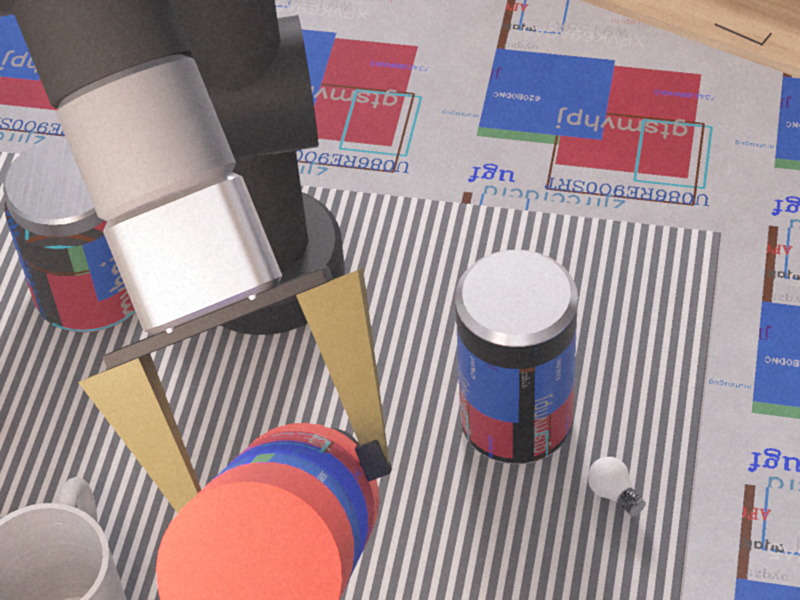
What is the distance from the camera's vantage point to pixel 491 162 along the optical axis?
7.638 feet

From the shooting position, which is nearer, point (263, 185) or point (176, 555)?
point (176, 555)

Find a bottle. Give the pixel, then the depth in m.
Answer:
[274, 522], 0.594 m

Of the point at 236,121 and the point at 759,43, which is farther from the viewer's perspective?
the point at 759,43

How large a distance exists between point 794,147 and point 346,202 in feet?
4.061

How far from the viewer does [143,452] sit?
27.86 inches

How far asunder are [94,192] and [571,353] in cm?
39.1

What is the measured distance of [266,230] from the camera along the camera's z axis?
1.094 meters

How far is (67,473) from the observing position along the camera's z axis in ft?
3.563

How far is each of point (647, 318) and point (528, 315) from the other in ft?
0.557

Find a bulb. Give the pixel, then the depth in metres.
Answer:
(615, 484), 1.040 metres

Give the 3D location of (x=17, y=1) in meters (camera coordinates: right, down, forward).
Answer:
(-0.142, -0.111, 0.688)

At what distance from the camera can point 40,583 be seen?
1.008m

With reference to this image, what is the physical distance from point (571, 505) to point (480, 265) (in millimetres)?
153

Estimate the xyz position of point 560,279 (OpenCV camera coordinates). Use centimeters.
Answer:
(8.7, -1.1, 100.1)

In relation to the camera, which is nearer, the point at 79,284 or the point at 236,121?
the point at 236,121

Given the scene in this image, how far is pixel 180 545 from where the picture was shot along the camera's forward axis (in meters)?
0.597

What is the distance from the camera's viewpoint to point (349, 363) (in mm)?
699

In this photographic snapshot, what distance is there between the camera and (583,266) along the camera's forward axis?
1.163 metres
